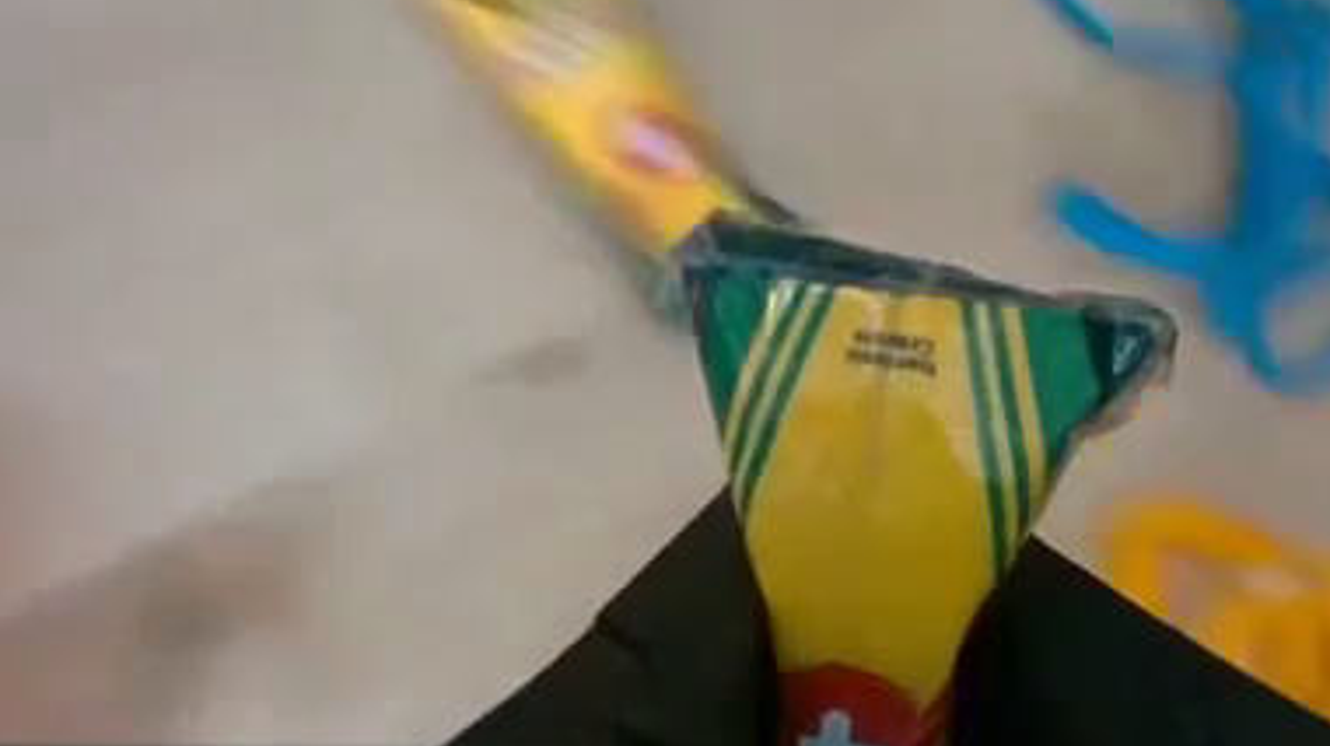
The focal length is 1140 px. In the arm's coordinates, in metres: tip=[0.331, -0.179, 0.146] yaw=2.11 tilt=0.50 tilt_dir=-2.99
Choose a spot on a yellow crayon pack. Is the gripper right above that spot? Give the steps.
Yellow crayon pack: at (880, 481)
Spot straight below the gripper: (648, 494)
Error right in the image: about -0.007 m, after correcting for the viewing angle (in raw pixels, the point is right of the landing spot)
Error up in the image: about 0.005 m
Image right, in the arm's axes = (cos(yaw), sin(yaw)) = (cos(2.11), sin(2.11)) = (-0.513, 0.858)
Image up, in the arm's axes = (-sin(yaw), cos(yaw)) = (-0.858, -0.513)
Move = error right * image right + error up * image up = -0.007 * (-0.513, 0.858) + 0.005 * (-0.858, -0.513) = (-0.001, -0.009) m
New position = tip + move = (0.331, -0.179) + (-0.001, -0.009) = (0.330, -0.188) m
Length of the move = sqrt((-0.001)^2 + (-0.009)^2) = 0.009 m
Lined up (within 0.02 m)? 0.009 < 0.02, so yes
